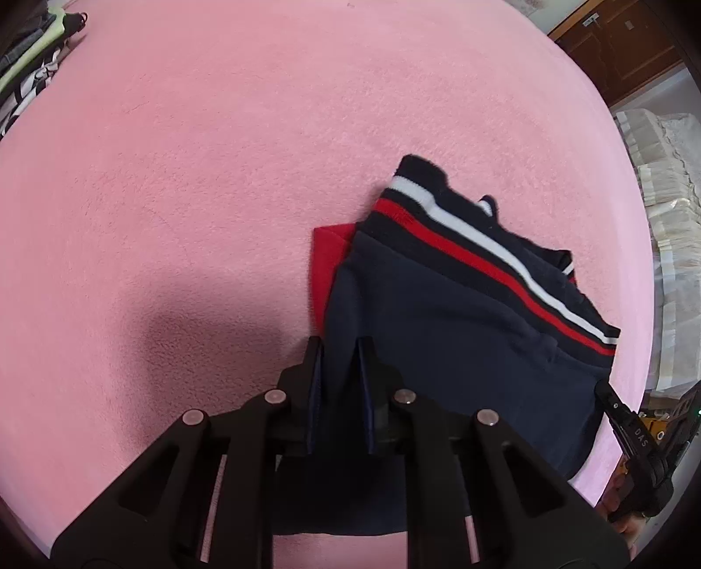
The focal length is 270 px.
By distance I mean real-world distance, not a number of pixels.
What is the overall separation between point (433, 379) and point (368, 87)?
0.685ft

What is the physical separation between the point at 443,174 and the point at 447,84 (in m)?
0.141

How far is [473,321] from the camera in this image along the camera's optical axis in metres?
0.141

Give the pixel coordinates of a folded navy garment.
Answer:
(443, 333)

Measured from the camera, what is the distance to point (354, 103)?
0.162 meters

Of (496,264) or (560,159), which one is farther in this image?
(560,159)

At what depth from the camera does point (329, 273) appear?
5.06 inches

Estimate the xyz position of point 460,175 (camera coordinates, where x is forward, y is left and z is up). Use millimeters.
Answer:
(175, -81, 80)

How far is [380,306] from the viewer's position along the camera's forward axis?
129mm

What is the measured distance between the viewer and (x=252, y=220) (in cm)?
13.1

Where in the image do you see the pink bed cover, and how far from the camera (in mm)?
[197, 175], 125 mm

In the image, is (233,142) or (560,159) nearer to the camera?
(233,142)

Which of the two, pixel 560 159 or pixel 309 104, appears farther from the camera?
pixel 560 159

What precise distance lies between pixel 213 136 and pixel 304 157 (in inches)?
2.36

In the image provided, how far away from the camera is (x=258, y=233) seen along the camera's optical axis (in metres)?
0.131

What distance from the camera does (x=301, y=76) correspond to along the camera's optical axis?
0.155 metres

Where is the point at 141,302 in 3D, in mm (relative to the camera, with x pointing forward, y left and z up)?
(107, 106, -10)

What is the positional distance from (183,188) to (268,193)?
50 mm

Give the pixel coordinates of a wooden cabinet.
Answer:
(623,48)

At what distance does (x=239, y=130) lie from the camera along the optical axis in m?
0.136
